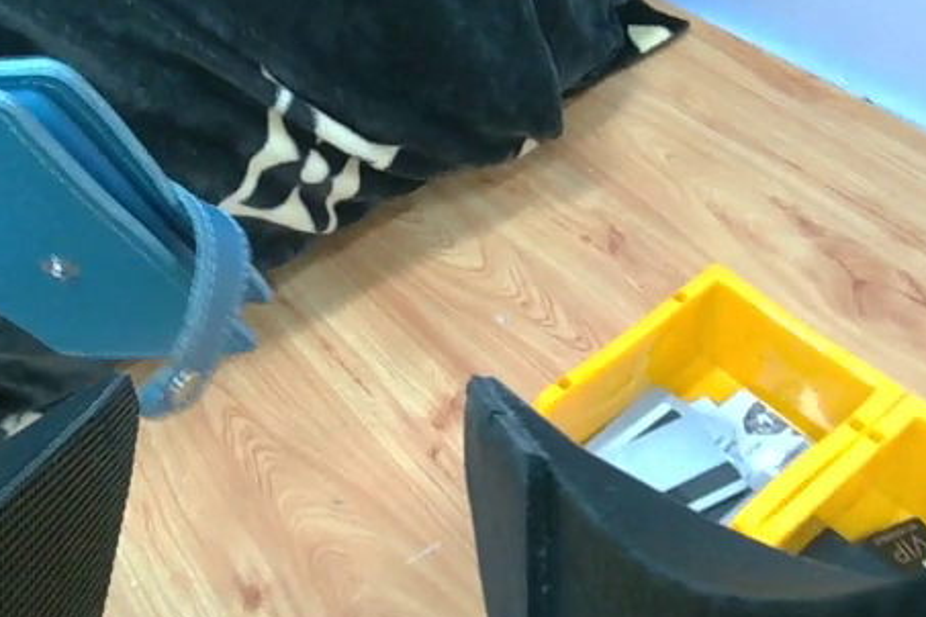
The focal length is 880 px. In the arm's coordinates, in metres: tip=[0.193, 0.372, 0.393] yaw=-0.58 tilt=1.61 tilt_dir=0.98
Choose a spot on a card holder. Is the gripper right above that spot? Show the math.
Card holder: at (29, 217)
Where the gripper would land: below the image
Gap right in the image: about -0.055 m
Gap up in the image: about 0.043 m
Image right, in the arm's axes = (cos(yaw), sin(yaw)) = (cos(-0.58), sin(-0.58)) = (0.836, -0.548)
Image up, in the arm's axes = (-sin(yaw), cos(yaw)) = (0.548, 0.836)
Move = gap right * image right + gap up * image up = -0.055 * (0.836, -0.548) + 0.043 * (0.548, 0.836) = (-0.022, 0.066) m
New position = tip + move = (0.193, 0.372) + (-0.022, 0.066) = (0.171, 0.438) m
Distance to move = sqrt((-0.022)^2 + 0.066^2) = 0.070 m
Lined up (within 0.02 m)? 0.070 >= 0.02, so no
